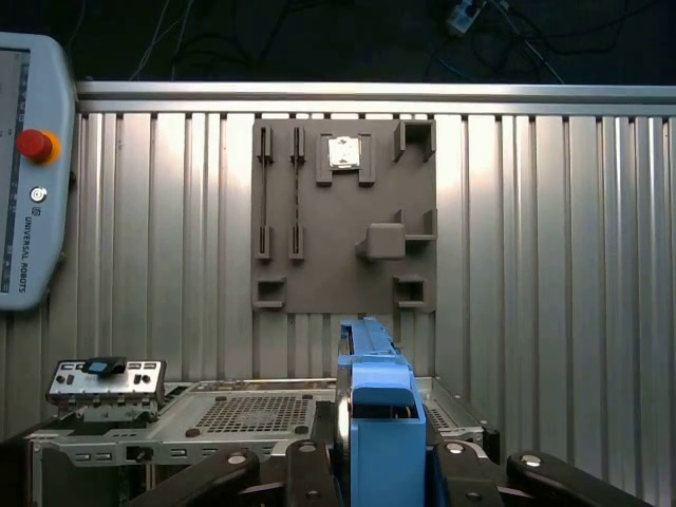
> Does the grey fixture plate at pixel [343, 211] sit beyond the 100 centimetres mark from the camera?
nope
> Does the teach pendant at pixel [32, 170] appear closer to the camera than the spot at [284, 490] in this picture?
nope
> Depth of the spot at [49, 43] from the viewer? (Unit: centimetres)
Estimated at 44.9 centimetres.
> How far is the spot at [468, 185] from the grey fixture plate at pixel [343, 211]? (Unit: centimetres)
Around 14.8 centimetres.
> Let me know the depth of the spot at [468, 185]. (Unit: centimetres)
Looks like 48.2 centimetres.
